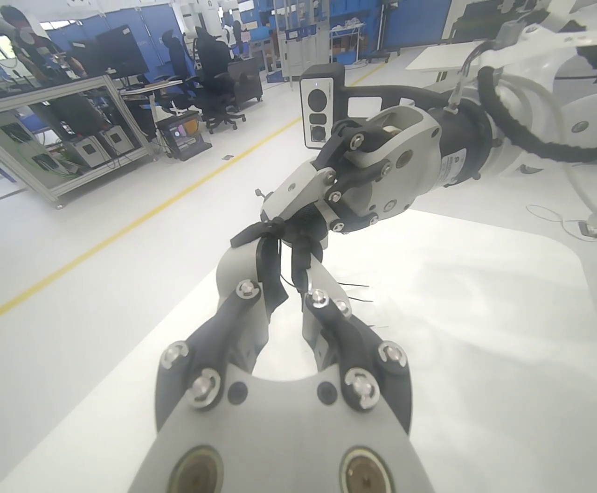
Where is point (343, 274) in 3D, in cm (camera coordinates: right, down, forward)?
(11.1, 5.8, 40.8)

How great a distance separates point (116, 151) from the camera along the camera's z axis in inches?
95.48

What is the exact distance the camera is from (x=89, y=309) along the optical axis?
48.21 inches

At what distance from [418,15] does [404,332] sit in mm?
6579

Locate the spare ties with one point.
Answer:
(364,300)

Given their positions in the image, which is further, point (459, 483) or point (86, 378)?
point (86, 378)

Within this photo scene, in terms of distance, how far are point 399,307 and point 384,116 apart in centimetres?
30.7

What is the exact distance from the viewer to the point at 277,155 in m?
2.311

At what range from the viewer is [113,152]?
240.6cm

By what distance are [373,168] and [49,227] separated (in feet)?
9.427

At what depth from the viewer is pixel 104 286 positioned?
4.356 ft

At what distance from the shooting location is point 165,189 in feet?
6.988

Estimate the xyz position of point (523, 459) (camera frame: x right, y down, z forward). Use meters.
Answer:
(0.247, 0.224, 0.217)

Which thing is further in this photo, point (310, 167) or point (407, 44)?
point (407, 44)

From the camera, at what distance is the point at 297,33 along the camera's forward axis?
4.038 m

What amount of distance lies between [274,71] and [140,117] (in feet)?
12.539

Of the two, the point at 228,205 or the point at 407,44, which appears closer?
the point at 228,205

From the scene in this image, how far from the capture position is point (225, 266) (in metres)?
0.112
